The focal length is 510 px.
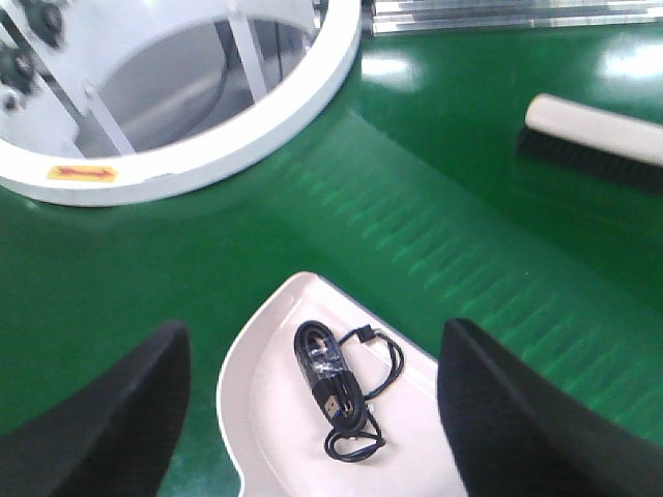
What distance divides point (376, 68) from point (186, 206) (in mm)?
298

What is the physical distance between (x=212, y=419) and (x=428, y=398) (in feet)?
0.584

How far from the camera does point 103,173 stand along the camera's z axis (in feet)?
1.836

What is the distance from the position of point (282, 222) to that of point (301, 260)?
5.3 centimetres

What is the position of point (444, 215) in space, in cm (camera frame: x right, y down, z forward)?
(12.8, -1.0, 51.1)

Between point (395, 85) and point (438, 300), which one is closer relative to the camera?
point (438, 300)

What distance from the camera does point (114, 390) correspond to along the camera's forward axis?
84 millimetres

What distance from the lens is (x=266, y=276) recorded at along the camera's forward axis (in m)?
0.500

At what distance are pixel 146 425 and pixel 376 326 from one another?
374mm

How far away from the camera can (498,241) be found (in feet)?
1.591

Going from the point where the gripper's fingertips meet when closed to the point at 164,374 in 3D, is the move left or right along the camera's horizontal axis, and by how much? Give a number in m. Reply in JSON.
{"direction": "left", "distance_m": 0.029}

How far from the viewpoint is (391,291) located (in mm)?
471

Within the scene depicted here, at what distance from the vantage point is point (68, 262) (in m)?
0.547

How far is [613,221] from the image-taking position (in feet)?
1.567

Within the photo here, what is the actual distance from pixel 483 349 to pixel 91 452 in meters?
0.071

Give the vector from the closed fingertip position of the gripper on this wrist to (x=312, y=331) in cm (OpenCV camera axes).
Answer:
(-0.4, 6.0, 31.5)

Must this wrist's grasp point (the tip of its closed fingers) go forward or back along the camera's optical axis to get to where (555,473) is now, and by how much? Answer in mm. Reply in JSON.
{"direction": "back", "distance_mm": 52}

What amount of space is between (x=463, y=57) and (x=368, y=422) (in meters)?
0.462

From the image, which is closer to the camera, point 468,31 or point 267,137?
point 267,137

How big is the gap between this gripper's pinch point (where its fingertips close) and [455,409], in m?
0.032

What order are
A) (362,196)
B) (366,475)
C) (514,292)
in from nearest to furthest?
(366,475)
(514,292)
(362,196)

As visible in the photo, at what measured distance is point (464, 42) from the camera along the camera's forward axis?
662 mm

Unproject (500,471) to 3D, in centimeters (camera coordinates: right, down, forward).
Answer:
(3.1, 4.2, 8.7)

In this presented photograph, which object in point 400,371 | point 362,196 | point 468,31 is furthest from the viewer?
point 468,31

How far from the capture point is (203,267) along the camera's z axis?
518mm

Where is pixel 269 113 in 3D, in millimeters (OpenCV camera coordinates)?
(-52, -126, 575)

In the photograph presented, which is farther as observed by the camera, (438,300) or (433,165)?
(433,165)
